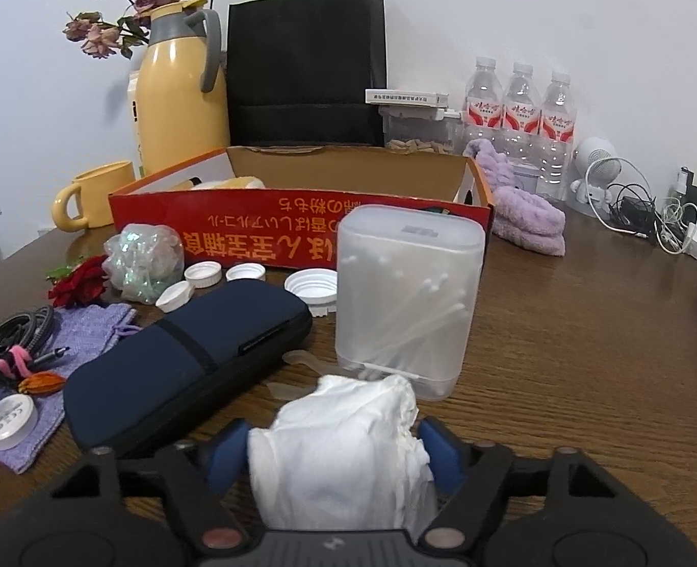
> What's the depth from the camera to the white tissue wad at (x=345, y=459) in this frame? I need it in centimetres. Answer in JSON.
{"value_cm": 9.7}
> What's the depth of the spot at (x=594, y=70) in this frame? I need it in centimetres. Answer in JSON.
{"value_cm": 46.7}
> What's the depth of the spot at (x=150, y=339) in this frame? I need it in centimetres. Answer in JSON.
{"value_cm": 17.2}
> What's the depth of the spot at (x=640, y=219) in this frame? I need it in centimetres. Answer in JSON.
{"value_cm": 48.0}
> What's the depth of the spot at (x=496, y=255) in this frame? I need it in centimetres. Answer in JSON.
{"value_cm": 34.2}
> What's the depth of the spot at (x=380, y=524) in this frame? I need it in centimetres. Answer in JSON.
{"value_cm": 9.3}
